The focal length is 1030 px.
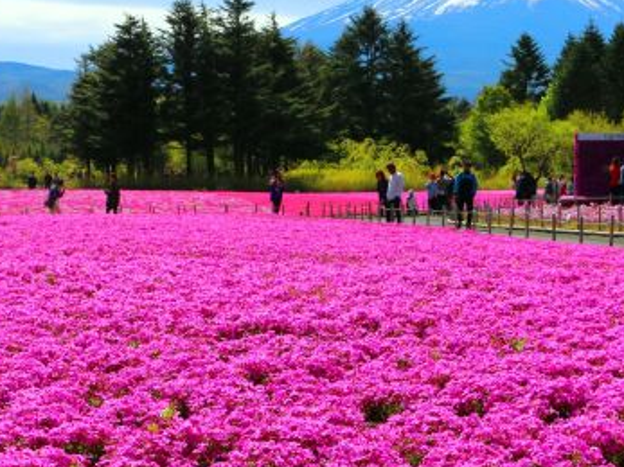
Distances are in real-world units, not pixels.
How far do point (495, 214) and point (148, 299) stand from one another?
94.4 feet

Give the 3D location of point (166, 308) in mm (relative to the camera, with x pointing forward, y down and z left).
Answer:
(15982, 1131, 2196)

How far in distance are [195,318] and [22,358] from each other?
305cm

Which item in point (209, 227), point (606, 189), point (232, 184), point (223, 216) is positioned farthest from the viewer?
point (232, 184)

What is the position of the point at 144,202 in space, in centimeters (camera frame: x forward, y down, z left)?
(5724, -171, 903)

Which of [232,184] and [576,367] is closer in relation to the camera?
[576,367]

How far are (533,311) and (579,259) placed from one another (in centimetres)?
815

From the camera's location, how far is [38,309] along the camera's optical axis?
52.2ft

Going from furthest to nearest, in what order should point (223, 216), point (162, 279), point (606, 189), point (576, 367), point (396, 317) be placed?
point (606, 189), point (223, 216), point (162, 279), point (396, 317), point (576, 367)

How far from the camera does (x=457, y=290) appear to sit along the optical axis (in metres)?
18.1

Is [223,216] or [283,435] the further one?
[223,216]

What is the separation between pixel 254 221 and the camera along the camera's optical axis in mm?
36195

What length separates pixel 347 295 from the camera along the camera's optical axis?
1749 cm

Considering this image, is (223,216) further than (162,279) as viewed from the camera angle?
Yes

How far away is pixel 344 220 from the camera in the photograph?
42.8 meters

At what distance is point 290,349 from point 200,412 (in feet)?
9.58

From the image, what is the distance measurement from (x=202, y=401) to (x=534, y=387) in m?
3.65

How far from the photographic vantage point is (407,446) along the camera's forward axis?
9458mm

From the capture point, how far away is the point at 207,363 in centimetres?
1263

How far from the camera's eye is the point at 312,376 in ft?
40.1

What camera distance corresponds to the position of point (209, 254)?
79.9 feet

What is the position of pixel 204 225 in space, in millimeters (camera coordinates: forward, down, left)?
(32964, -256, 3369)

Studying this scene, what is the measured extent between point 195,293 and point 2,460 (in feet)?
28.2
